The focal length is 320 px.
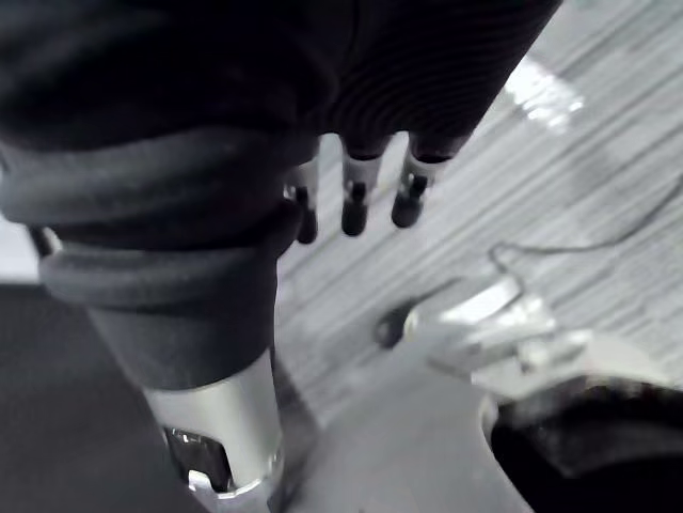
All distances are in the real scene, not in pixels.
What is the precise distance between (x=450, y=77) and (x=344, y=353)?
0.58 metres

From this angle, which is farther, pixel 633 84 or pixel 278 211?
pixel 633 84

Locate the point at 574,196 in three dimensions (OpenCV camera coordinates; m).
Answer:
(0.366, -0.110, 0.485)

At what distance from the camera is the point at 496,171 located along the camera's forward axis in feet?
1.71

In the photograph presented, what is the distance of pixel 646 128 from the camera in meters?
0.46

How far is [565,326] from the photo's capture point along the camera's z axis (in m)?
0.49

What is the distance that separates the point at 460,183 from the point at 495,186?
0.05 metres

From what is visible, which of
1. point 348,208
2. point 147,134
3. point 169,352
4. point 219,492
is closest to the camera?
point 147,134

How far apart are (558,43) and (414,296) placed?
17.90 inches

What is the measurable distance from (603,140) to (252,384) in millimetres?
617

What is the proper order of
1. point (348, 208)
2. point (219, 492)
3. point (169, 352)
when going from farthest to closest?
point (348, 208) > point (219, 492) > point (169, 352)

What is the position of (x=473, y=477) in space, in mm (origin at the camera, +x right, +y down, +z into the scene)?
(54, 80, 124)

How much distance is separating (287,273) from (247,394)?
594 mm

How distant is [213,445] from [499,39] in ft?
0.37

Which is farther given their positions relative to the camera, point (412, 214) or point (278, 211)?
point (412, 214)

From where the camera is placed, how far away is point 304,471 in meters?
0.13

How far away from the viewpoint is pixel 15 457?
0.876 ft

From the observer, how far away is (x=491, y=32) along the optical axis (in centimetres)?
6.5

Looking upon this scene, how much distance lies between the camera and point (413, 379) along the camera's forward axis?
0.20 meters

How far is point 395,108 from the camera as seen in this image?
8.8 cm

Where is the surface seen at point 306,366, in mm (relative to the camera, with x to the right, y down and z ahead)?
(-51, 195, 646)

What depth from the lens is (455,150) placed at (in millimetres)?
130

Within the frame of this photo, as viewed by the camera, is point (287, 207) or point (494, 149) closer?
point (287, 207)
